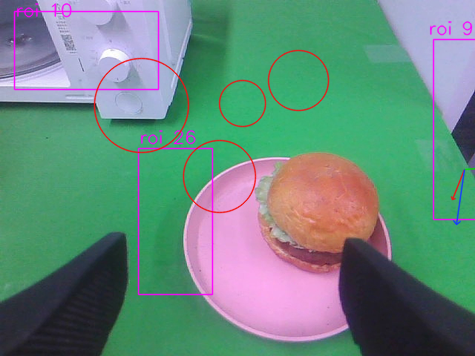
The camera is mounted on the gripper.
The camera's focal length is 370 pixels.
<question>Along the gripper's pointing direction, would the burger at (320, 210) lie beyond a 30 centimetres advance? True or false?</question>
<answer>False</answer>
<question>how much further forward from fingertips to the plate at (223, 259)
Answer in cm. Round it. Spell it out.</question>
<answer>Twenty-two centimetres</answer>
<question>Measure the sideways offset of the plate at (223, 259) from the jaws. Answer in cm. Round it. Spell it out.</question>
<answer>Left one centimetre</answer>
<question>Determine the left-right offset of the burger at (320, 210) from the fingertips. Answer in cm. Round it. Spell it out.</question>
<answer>Right seven centimetres</answer>
